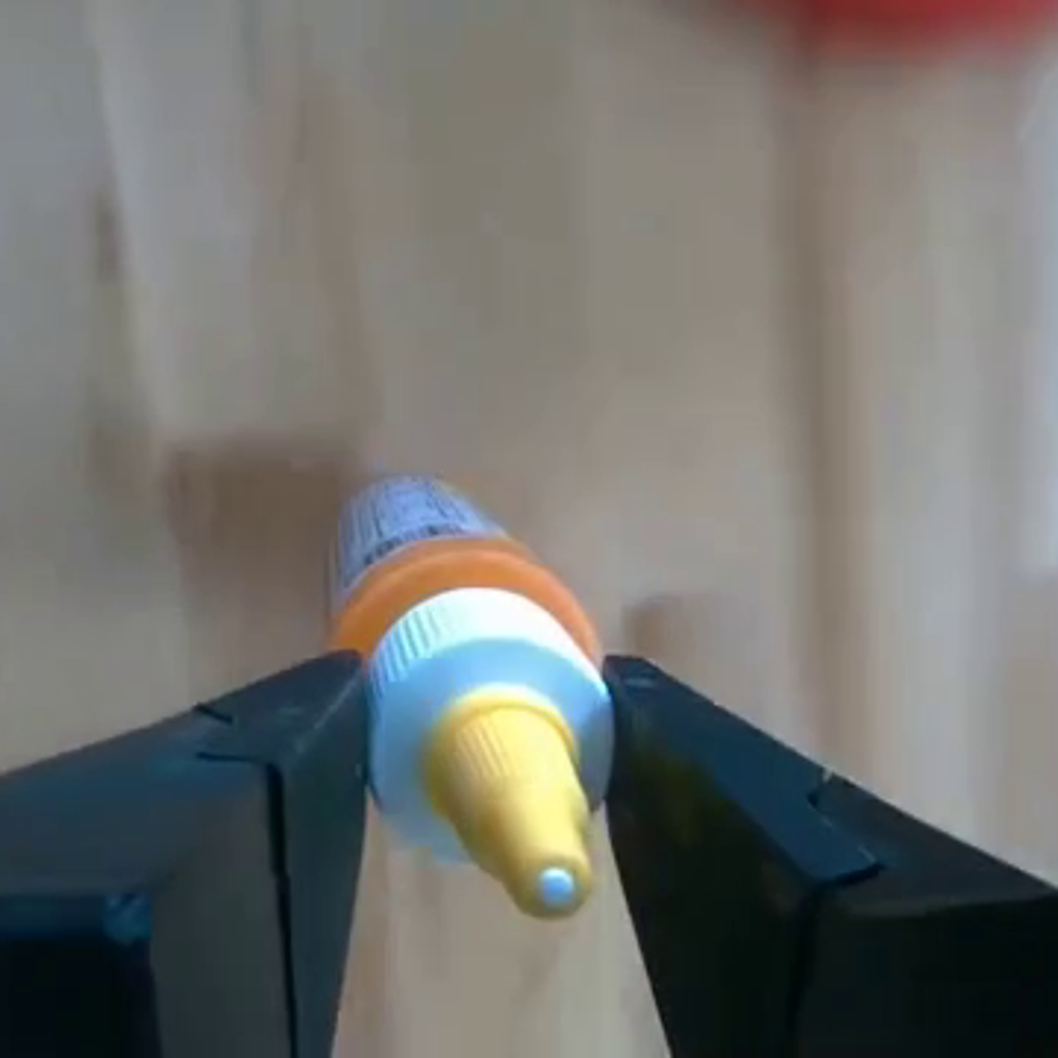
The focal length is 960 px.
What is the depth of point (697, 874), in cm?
7.6
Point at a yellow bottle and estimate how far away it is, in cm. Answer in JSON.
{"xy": [465, 627], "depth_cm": 9.9}
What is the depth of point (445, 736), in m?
0.094
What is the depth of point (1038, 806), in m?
0.231
